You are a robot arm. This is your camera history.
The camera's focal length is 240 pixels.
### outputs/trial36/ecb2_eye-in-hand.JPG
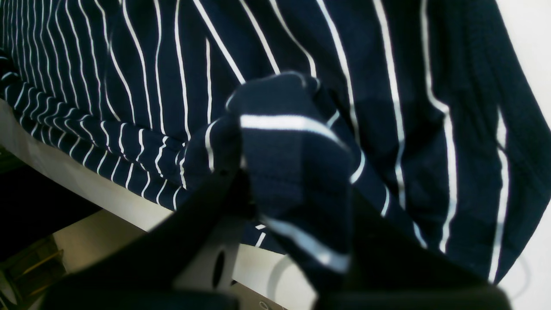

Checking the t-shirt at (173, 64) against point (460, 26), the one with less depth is point (460, 26).
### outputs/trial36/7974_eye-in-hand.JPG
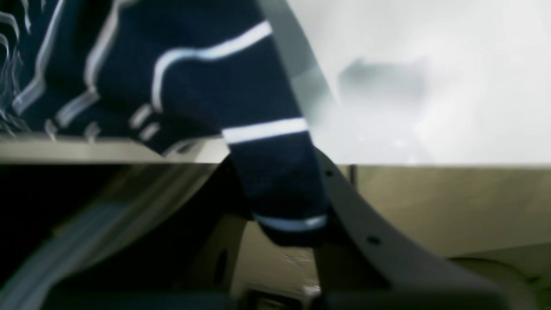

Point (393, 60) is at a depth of 12.1 centimeters.
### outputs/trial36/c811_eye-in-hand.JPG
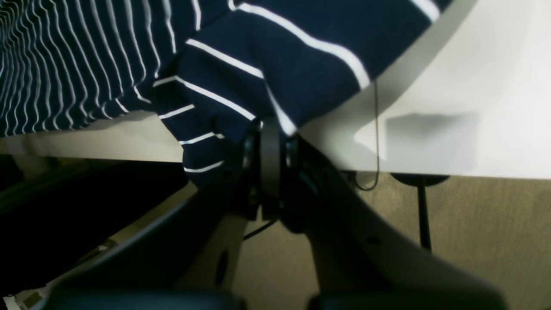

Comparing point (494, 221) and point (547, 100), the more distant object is point (494, 221).
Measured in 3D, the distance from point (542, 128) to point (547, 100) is 1.4 centimeters.
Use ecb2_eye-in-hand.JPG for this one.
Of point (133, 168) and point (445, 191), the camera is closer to point (445, 191).
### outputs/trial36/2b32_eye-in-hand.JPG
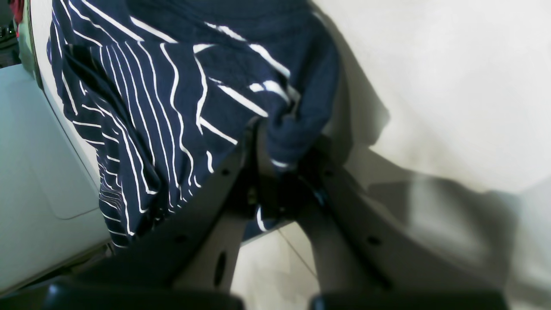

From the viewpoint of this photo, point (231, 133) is 13.6 centimeters away.
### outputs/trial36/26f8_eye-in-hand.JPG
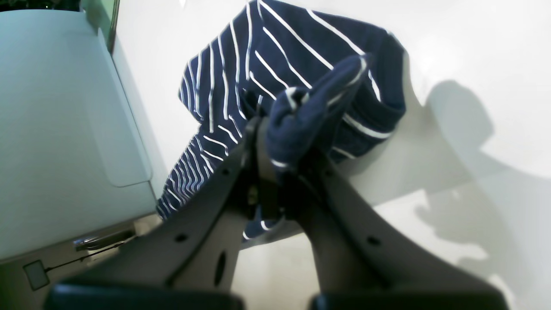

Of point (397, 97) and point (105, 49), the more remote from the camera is point (105, 49).
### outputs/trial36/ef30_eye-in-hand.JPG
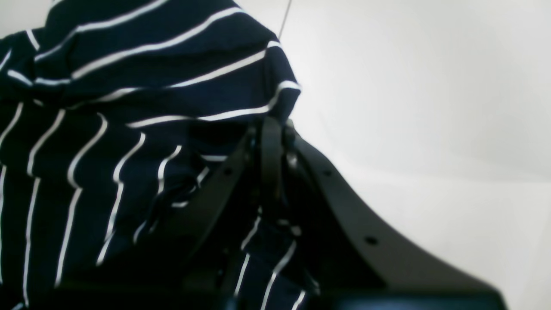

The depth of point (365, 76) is 18.9 centimeters.
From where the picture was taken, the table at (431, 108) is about 20.3 centimeters away.
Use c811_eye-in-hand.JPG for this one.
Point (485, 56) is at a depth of 11.4 centimeters.
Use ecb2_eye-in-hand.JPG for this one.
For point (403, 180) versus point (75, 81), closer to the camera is point (403, 180).
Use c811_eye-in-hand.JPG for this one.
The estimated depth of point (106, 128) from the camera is 29.2 centimeters.
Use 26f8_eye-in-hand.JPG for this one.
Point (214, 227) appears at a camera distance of 6.3 centimeters.
